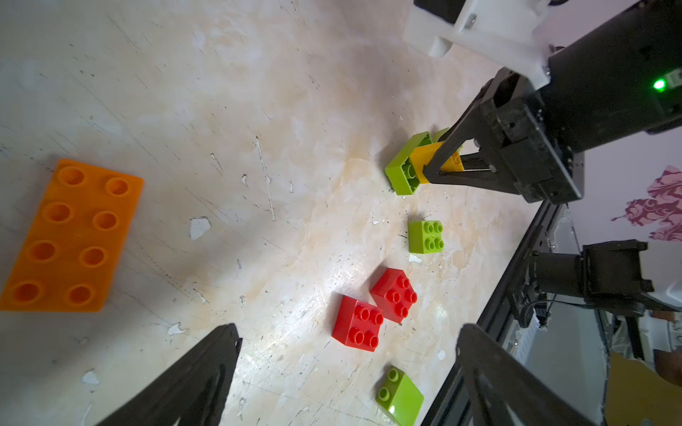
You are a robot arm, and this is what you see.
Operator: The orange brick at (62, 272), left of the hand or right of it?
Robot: Left, I think.
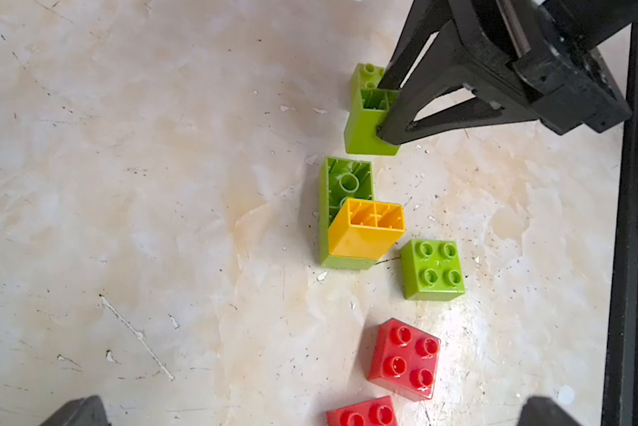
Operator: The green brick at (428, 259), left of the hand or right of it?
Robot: Right, I think.
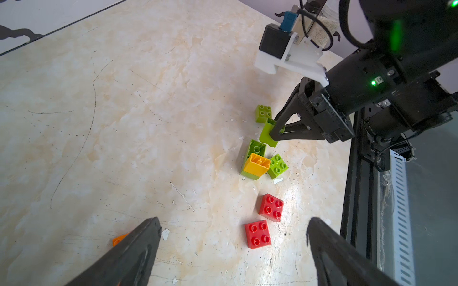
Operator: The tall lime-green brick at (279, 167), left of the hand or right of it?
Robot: Right, I think.
